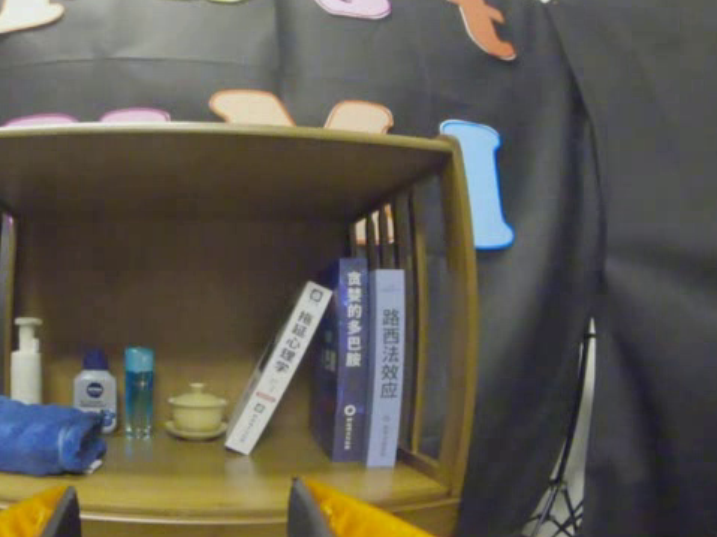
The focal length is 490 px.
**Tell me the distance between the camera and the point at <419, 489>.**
435 millimetres

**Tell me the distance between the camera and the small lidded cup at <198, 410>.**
579 millimetres

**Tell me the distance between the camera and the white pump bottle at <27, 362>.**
525 millimetres

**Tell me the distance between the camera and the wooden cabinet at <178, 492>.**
390 millimetres

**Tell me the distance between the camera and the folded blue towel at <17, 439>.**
350 millimetres

